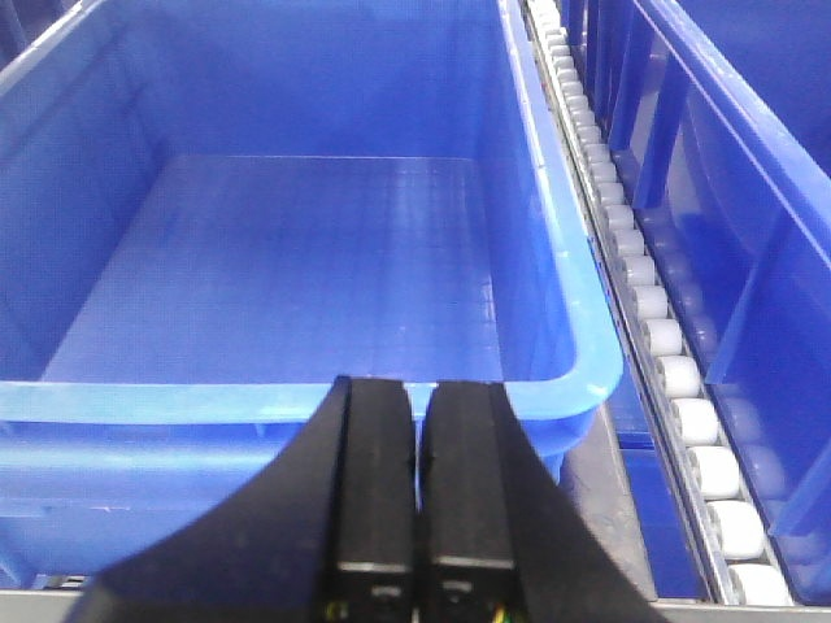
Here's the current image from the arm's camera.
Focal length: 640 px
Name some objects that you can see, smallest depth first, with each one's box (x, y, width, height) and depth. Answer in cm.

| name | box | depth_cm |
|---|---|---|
| roller track | [527, 0, 266, 606] | 33.8 |
| blue plastic bin | [564, 0, 267, 604] | 37.9 |
| blue plastic bin | [0, 0, 622, 587] | 55.1 |

